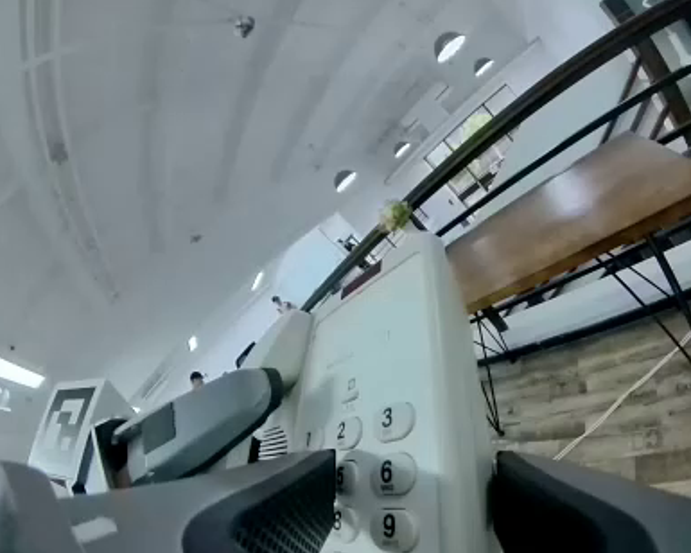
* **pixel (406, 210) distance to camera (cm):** 125
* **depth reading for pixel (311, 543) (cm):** 6
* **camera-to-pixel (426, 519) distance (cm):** 6
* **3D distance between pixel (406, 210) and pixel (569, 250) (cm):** 83
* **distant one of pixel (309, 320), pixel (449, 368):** pixel (309, 320)
